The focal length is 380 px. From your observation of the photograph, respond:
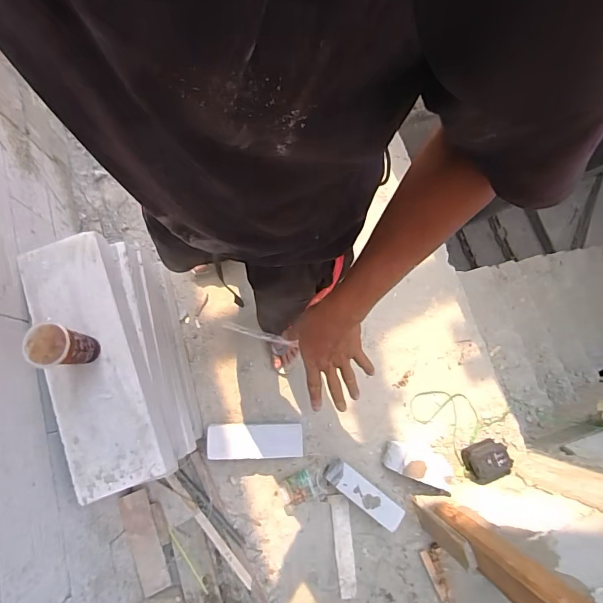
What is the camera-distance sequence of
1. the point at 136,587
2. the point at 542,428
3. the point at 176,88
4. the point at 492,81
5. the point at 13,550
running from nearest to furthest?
the point at 176,88 → the point at 492,81 → the point at 13,550 → the point at 136,587 → the point at 542,428

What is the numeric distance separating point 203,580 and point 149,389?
70.2 centimetres

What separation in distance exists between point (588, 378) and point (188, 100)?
2.374 meters

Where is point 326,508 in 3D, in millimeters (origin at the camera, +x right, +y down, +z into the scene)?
(81, 685, 1265)

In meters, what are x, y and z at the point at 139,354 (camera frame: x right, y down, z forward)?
(-0.393, 0.129, 0.905)

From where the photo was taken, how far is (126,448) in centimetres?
82.0

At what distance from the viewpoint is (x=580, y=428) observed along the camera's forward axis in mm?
1631

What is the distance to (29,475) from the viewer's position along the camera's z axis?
2.488 ft

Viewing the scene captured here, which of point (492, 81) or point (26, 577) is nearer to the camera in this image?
point (492, 81)

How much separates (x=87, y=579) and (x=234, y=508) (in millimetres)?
460

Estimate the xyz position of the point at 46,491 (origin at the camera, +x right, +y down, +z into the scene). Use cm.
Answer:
(-55.6, 41.2, 80.2)

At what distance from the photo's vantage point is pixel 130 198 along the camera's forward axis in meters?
1.412

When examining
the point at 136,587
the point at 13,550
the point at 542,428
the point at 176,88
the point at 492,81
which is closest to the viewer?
the point at 176,88

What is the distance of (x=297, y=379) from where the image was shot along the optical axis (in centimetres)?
132.2

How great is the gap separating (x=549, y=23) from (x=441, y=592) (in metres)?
1.505

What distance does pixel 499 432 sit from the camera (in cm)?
135.3

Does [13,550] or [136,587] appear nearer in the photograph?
[13,550]

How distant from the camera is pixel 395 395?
134.3 centimetres

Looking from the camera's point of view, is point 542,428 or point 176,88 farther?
point 542,428

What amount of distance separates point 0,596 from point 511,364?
1722 millimetres

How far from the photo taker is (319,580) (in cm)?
122.7

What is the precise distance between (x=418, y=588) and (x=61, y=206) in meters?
1.722

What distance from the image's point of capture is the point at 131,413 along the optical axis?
2.733 ft
